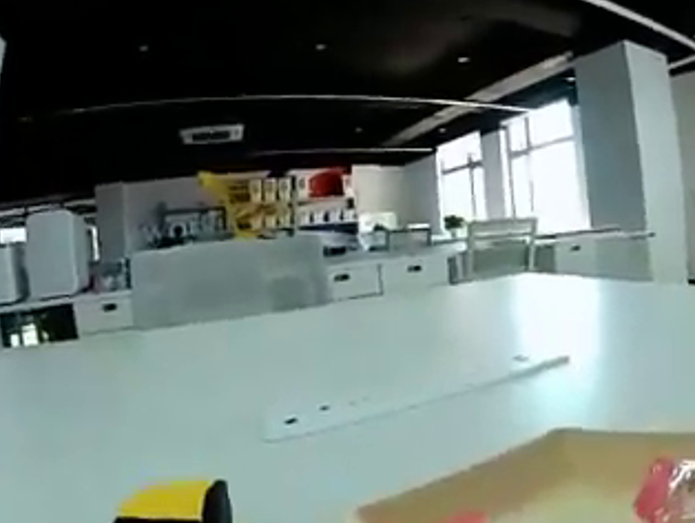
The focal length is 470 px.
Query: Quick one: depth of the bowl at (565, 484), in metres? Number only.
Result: 0.18
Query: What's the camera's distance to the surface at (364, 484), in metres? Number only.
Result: 0.25
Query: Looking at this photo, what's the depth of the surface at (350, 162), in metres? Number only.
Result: 6.84
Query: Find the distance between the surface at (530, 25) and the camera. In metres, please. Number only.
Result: 3.55
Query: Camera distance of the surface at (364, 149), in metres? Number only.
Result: 6.66
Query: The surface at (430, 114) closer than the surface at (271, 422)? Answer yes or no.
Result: no
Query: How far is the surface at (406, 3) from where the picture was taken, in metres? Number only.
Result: 3.30
